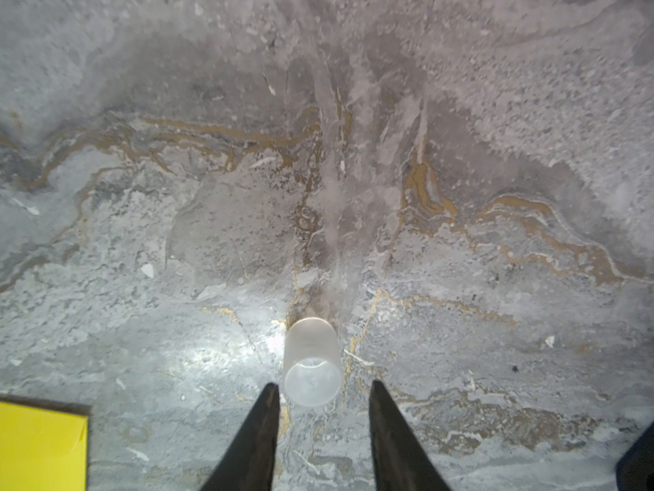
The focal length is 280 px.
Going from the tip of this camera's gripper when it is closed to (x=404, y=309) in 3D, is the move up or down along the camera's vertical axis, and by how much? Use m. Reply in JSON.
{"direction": "up", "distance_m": 0.020}

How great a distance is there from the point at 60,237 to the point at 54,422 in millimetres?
87

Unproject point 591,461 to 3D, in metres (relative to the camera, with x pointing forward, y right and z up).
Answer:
(0.175, 0.164, -0.125)

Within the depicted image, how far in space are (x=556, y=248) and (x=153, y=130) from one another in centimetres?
18.0

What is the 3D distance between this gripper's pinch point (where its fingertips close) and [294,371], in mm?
17

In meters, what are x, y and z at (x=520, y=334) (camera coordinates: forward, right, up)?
(0.143, 0.099, -0.043)

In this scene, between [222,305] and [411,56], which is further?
[222,305]

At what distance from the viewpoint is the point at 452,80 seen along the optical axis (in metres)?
0.106

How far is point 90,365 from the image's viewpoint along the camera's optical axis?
0.417ft

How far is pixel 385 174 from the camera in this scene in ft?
0.373

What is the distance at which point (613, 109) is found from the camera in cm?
11.4

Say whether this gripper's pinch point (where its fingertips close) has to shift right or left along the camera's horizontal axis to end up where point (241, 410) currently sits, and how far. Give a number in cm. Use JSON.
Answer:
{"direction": "left", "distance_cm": 4.2}

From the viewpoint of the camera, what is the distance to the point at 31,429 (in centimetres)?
13.0

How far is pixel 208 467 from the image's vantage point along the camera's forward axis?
0.151m

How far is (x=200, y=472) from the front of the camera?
5.96 inches

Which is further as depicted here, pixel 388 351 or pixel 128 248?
pixel 388 351

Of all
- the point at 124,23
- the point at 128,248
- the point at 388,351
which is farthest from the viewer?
the point at 388,351

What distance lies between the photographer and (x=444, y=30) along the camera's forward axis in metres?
0.100

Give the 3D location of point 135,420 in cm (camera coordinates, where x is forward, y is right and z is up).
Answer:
(13.8, -9.7, -8.3)

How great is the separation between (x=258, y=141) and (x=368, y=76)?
4.8 centimetres

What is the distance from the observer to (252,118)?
0.103 m

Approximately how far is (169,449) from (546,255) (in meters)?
0.211

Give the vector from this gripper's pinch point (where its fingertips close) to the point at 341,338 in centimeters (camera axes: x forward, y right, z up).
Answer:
(3.9, 0.9, 0.6)

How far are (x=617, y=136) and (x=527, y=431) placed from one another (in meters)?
0.151

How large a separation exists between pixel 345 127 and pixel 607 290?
5.98 inches

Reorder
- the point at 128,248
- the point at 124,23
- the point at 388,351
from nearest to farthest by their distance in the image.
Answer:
the point at 124,23, the point at 128,248, the point at 388,351

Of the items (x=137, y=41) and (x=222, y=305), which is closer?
(x=137, y=41)
